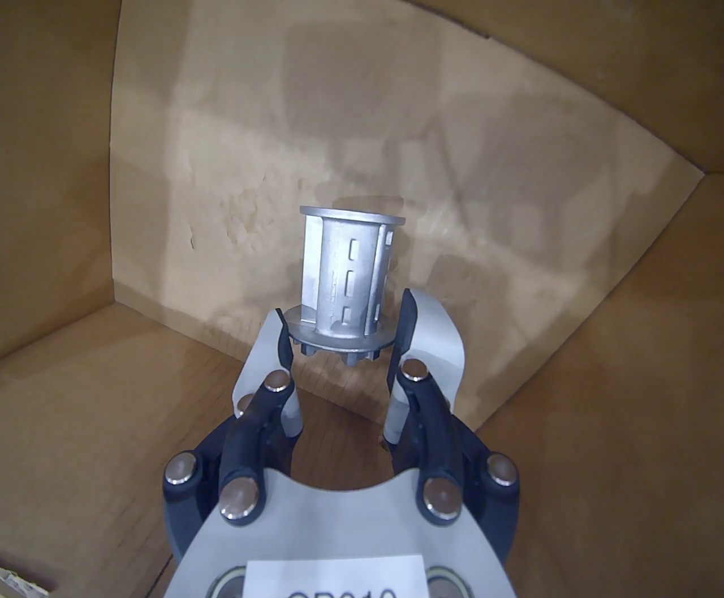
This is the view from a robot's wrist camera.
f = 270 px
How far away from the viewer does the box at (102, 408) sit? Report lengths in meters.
0.142 meters
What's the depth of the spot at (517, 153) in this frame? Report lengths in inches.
4.6 inches
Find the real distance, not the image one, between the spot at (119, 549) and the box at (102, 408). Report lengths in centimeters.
7.2 centimeters
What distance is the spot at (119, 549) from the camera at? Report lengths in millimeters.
102 millimeters
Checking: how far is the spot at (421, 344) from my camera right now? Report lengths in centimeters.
9.4 centimeters
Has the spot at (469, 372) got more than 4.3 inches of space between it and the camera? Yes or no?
yes
